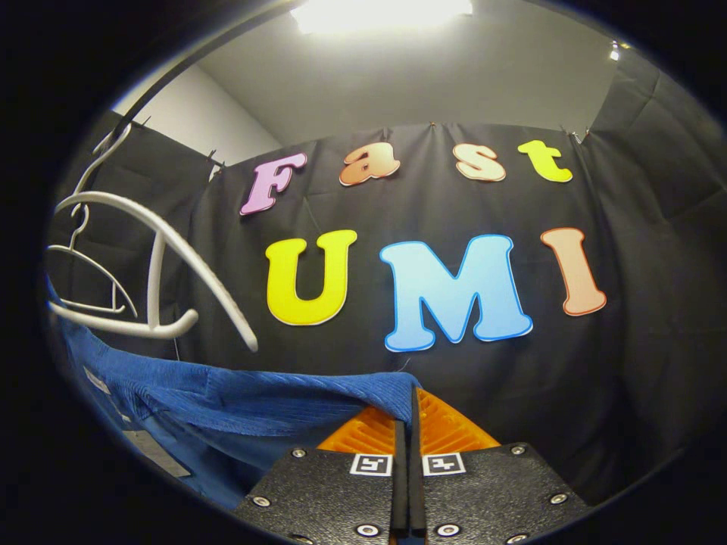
The photo places the garment at (240, 401) at a depth of 0.145 m.
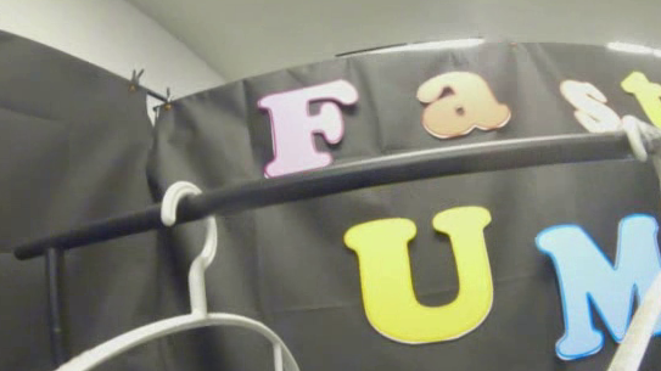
The photo places the spot at pixel (199, 231) at a depth of 0.884 m.
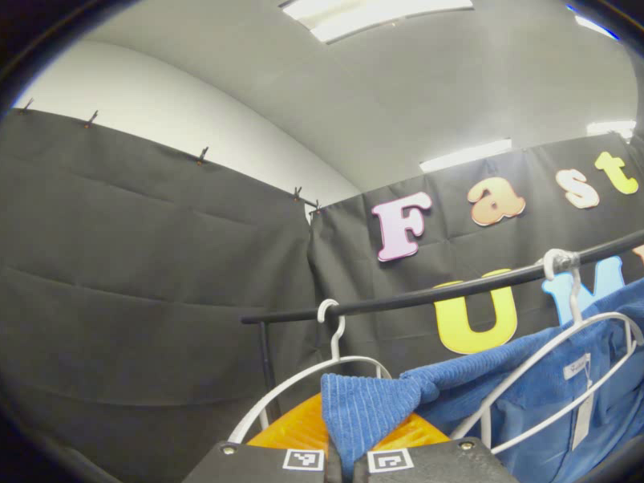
The photo places the black rail at (469, 286) at a depth of 0.232 m.
